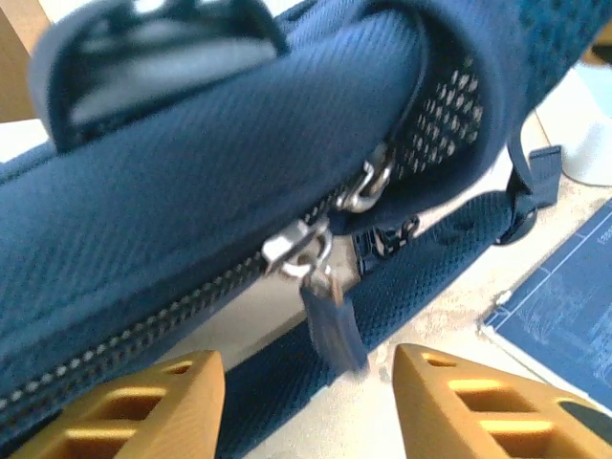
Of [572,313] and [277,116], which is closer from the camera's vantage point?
[277,116]

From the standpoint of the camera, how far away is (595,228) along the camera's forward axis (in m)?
0.29

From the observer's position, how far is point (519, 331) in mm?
242

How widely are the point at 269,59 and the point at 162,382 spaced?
64mm

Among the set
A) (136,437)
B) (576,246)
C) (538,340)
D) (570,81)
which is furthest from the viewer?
(570,81)

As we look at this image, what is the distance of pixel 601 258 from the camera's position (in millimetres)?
272

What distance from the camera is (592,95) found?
0.34 m

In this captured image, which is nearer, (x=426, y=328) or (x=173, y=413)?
(x=173, y=413)

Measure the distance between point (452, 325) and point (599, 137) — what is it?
210 millimetres

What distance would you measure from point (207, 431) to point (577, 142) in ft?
1.24

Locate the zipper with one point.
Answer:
(143, 330)

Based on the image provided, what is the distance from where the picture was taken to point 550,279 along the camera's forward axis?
0.27 m

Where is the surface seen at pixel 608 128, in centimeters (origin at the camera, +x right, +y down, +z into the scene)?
(24.8, -8.0, 29.9)

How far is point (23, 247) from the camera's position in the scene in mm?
52

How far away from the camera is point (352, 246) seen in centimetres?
29.3

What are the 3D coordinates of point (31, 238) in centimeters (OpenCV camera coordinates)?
(-3.8, 0.2, 5.2)

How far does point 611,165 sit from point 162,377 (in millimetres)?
387

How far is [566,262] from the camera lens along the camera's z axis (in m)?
0.27
